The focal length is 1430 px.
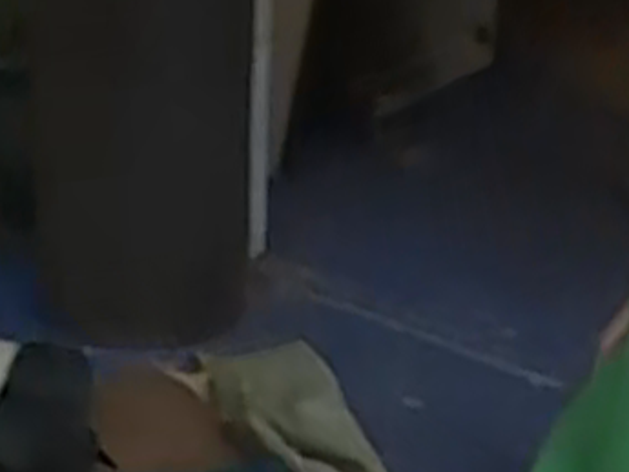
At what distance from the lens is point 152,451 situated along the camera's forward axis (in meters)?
1.475

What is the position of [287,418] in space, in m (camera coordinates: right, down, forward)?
(-0.028, 0.185, 1.448)

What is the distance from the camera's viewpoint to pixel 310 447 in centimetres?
144.1

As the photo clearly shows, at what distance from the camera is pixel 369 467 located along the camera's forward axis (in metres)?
1.437

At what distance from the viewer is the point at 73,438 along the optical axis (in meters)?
1.028

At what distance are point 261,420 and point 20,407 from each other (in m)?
0.464

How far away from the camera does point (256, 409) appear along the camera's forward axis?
1.416m

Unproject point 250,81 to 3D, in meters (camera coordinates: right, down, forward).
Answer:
(-0.112, -0.270, 2.489)

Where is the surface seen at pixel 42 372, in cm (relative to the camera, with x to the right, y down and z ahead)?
(-19.1, 9.6, 99.6)

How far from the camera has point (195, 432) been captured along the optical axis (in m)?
1.504

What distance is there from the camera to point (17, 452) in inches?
39.02

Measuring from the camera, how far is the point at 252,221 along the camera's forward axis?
2624 mm

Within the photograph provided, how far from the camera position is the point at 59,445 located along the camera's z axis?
1.012m
